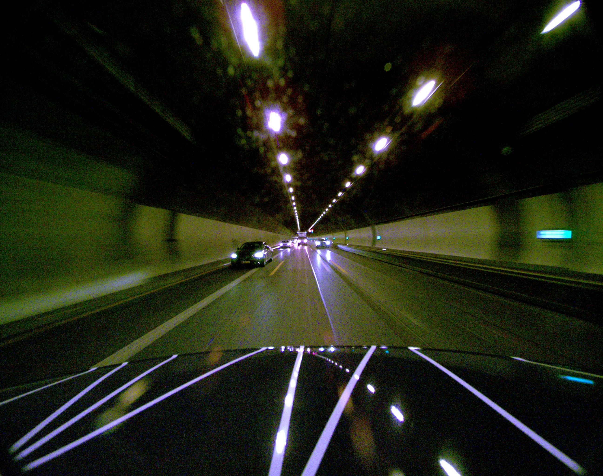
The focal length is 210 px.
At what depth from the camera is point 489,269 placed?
936 centimetres

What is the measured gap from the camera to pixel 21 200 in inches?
179

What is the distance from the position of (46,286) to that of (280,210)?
3098cm

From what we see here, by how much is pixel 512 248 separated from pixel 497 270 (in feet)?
8.24

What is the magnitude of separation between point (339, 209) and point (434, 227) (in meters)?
22.7

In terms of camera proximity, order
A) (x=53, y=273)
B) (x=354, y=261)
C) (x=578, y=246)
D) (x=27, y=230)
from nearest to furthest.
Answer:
(x=27, y=230) → (x=53, y=273) → (x=578, y=246) → (x=354, y=261)

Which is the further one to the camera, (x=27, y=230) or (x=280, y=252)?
(x=280, y=252)

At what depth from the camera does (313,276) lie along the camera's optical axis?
9234 mm

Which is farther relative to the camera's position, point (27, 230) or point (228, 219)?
point (228, 219)

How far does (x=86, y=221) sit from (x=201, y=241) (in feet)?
25.6

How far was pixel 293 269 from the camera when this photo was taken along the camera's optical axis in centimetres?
1155

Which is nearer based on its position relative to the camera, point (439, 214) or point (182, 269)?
point (182, 269)

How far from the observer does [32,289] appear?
4.64 meters

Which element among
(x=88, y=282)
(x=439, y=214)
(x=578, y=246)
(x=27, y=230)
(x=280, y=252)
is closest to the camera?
(x=27, y=230)

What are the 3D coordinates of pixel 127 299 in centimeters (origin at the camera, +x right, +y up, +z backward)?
(-517, -172, -623)

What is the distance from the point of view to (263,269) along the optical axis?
1203 centimetres

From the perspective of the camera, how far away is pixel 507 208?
1036 centimetres

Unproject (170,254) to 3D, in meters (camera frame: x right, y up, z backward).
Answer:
(-6.53, -0.68, -10.48)

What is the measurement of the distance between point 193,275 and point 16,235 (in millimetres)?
5980

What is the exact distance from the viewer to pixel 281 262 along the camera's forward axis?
15.4 m

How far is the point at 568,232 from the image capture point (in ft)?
26.7

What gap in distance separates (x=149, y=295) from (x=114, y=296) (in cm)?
86

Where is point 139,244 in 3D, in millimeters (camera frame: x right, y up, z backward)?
(-6593, -176, -8580)
